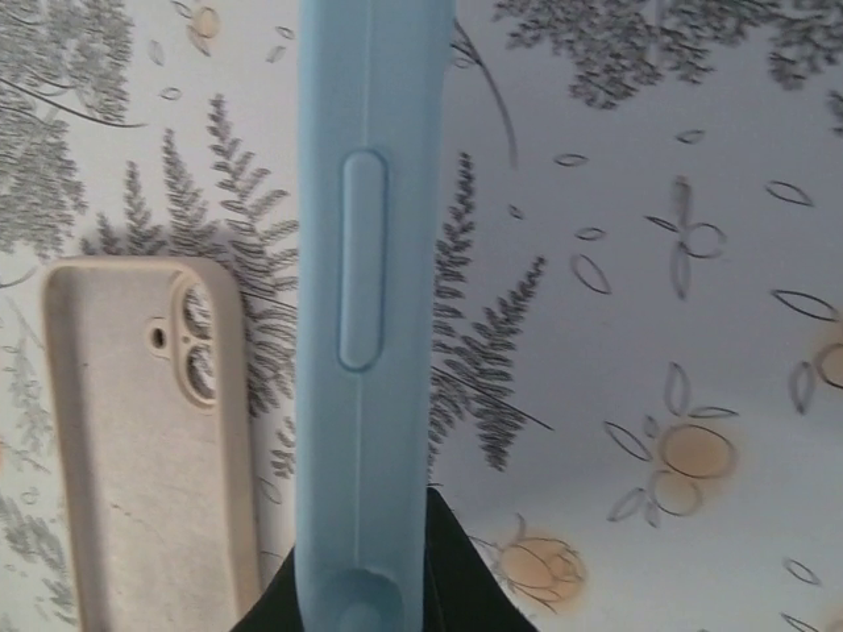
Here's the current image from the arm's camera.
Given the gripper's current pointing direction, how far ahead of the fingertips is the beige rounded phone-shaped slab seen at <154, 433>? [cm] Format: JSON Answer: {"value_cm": 7.4}
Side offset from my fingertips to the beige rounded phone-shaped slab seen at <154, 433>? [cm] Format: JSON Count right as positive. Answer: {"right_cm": -7.4}
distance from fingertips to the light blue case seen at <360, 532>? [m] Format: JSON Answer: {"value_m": 0.038}
